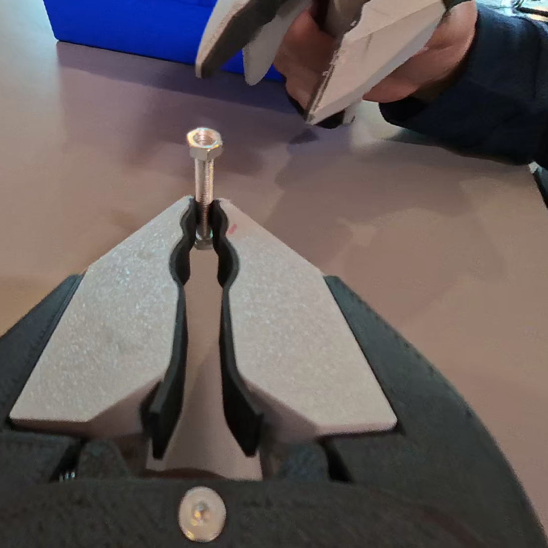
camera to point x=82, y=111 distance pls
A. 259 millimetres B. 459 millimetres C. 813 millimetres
A
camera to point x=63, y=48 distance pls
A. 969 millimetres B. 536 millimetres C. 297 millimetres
C
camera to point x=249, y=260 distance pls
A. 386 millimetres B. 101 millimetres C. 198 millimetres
B
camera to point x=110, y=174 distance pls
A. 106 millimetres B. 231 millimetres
B
